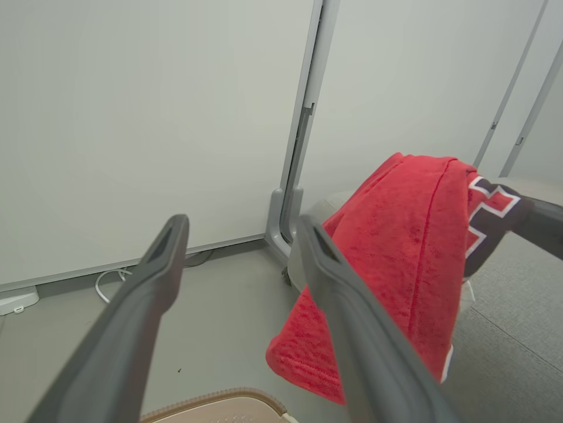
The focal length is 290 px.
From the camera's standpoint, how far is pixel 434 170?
0.632 feet

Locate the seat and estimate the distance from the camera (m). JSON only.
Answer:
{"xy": [533, 328], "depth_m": 0.364}

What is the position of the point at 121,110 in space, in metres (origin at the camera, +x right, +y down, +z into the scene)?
(-0.329, -0.208, 0.553)

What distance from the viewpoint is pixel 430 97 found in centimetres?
105.8

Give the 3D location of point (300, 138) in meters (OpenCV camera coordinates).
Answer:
(0.056, -0.215, 0.853)

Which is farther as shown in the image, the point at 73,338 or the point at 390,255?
the point at 73,338

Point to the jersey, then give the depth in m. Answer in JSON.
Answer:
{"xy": [404, 252], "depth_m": 0.181}

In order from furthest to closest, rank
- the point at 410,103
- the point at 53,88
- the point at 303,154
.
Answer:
the point at 410,103, the point at 303,154, the point at 53,88

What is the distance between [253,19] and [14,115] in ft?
1.697

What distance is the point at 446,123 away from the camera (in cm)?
118.9

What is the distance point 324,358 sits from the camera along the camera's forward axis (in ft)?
0.638

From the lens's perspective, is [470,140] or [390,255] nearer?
[390,255]

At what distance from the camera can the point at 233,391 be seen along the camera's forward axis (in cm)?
41.4

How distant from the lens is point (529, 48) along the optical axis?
1.214 m

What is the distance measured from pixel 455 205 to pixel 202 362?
23.84 inches

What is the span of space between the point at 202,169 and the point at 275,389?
0.522 metres

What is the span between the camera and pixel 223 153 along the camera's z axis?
28.77 inches

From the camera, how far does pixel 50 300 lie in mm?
654

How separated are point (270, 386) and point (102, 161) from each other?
590mm
